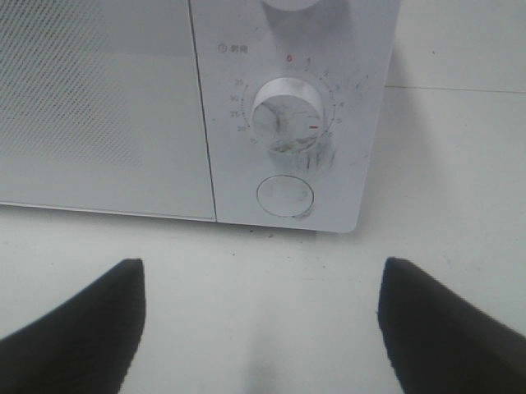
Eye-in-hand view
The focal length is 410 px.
(1) The round button @ (285, 196): how wide?
1: 0.035 m
2: 0.019 m
Solution: 1
(2) Say which is nearer to the lens: the microwave or the round button @ (285, 196).
1: the microwave
2: the round button
Solution: 1
(3) Say how far the microwave @ (223, 111) is from the round button @ (285, 196).
1: 0.069 m
2: 0.031 m
Solution: 1
